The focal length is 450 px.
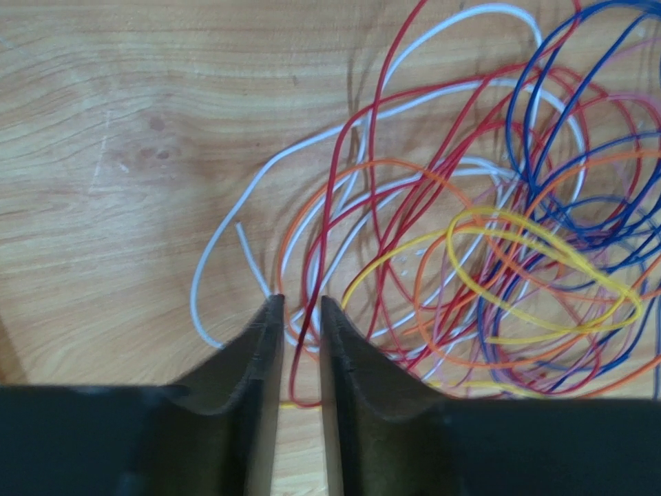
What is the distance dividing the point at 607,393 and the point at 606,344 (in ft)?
0.122

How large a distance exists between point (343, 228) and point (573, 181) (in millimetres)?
112

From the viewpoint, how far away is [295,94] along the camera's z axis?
0.169 metres

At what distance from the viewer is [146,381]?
0.195 meters

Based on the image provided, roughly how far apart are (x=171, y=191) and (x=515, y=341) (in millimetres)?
188

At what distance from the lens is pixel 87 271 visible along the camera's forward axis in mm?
171

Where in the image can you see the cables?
(520, 237)

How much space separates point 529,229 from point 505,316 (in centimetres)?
4.9

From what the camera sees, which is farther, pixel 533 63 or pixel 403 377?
pixel 533 63

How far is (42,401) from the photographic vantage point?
1.23 inches

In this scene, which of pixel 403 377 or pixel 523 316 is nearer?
pixel 403 377

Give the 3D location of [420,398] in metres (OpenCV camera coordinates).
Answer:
(0.013, 0.023, 0.068)

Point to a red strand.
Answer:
(299, 346)

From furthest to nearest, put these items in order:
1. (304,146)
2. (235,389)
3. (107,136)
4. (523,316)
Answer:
(523,316) → (304,146) → (107,136) → (235,389)

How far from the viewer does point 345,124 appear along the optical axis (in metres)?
0.178

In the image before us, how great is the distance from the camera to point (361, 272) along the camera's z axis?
0.201m

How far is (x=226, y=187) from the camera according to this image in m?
0.174

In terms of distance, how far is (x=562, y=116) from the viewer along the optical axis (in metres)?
0.197

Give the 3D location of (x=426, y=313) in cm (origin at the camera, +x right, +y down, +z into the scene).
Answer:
(4.6, 3.2, 22.0)
